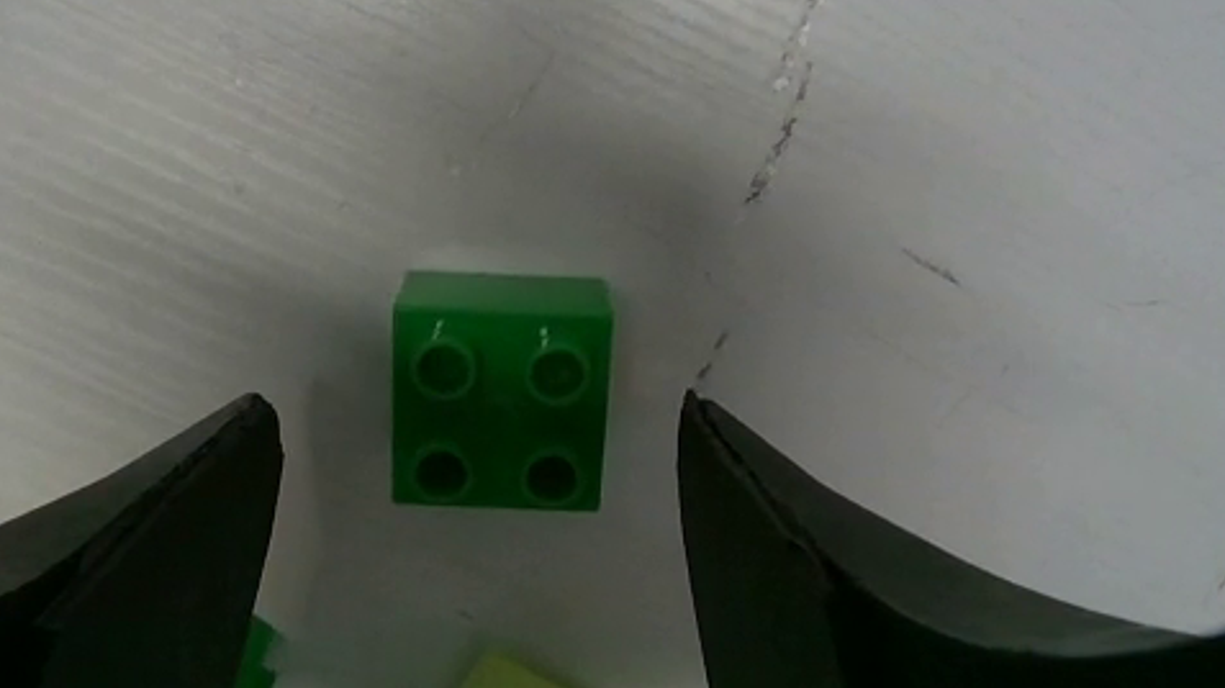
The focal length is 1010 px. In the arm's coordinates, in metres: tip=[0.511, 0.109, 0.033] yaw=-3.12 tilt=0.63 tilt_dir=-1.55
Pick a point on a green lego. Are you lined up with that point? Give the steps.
Green lego: at (499, 355)
Going straight down, the gripper lands at: (476, 419)
Gap right in the image ≈ 0.003 m
Gap up in the image ≈ 0.011 m
Image right, in the arm's axes = (cos(yaw), sin(yaw)) = (cos(-3.12), sin(-3.12)) = (-1.000, -0.022)
Image up, in the arm's axes = (-sin(yaw), cos(yaw)) = (0.022, -1.000)
Move = gap right × image right + gap up × image up = 0.003 × (-1.000, -0.022) + 0.011 × (0.022, -1.000) = (-0.003, -0.011) m
Goal = tip + move = (0.511, 0.109) + (-0.003, -0.011) = (0.508, 0.098) m
Distance to move = √((-0.003)² + (-0.011)²) = 0.011 m
Lined up (within 0.02 m)? 0.011 < 0.02, so yes
